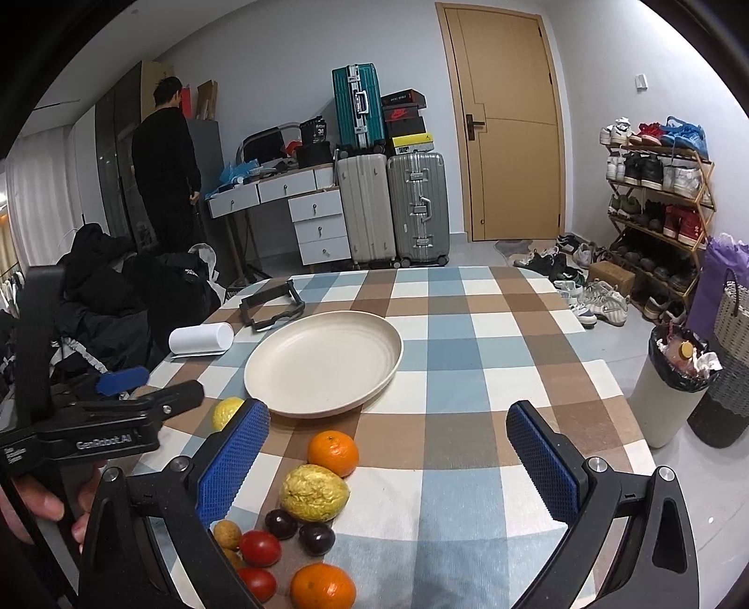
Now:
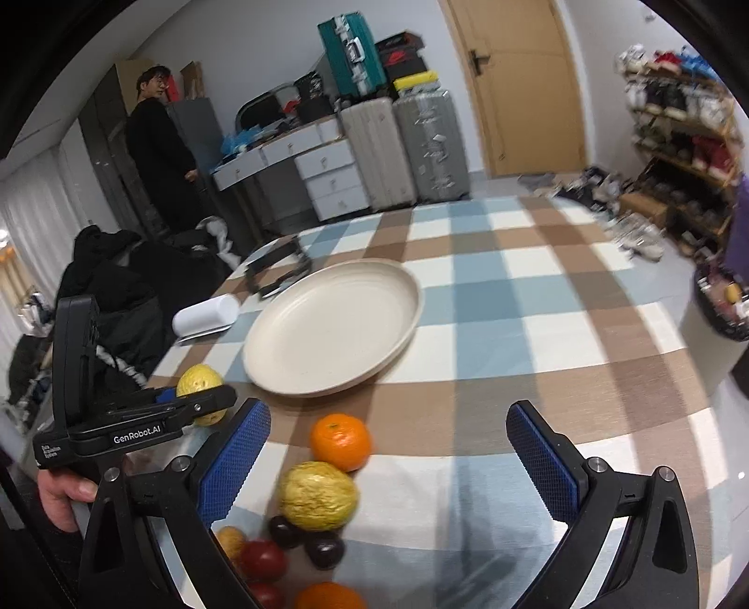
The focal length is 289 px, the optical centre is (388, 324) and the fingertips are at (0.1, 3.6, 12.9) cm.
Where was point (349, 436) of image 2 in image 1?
[343, 447]
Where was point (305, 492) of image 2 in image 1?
[308, 485]
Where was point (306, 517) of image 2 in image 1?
[307, 506]
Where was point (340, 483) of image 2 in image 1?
[336, 480]
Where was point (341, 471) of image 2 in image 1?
[336, 474]
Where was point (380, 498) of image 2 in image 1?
[364, 499]
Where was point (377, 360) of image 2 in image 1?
[362, 394]
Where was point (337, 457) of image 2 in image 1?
[332, 462]
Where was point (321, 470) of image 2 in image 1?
[321, 469]
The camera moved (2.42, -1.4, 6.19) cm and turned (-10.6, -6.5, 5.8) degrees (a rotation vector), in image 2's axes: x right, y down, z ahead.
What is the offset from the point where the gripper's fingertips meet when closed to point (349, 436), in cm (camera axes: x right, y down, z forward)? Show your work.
In image 1: (343, 447)
Lens distortion: too large to triangulate
Depth ≈ 18.9 cm
Right of the camera ≈ -2.7 cm
Down from the camera ≈ 7.8 cm
Offset = (right, down, depth) - fingertips = (-2.7, 7.8, 18.9) - (0.1, 3.6, 12.9) = (-2.8, 4.2, 6.0) cm
Between the fingers? no
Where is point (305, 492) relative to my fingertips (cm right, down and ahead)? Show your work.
In image 1: (308, 485)
Lens distortion: significant, but it mostly cancels in the depth
With the camera's turn undone = (308, 485) rotated by (10.6, 6.5, -5.8) degrees = (360, 423)
Shift in y = 423 - 492 = -69 px
Pixels from centre = 423 - 324 = 99 px
Depth = (focal length * move down - pixels from centre * move ahead) / shift = (289 * (-1.4) - 99 * 6.19) / (-69) = (-404.6 - 612.81) / (-69) = -1017.41 / (-69) = 14.7 cm
Right of the camera ≈ -5.0 cm
Down from the camera ≈ 10.1 cm
Offset = (right, down, depth) - fingertips = (-5.0, 10.1, 14.7) - (0.1, 3.6, 12.9) = (-5.1, 6.5, 1.8) cm
Between the fingers? no
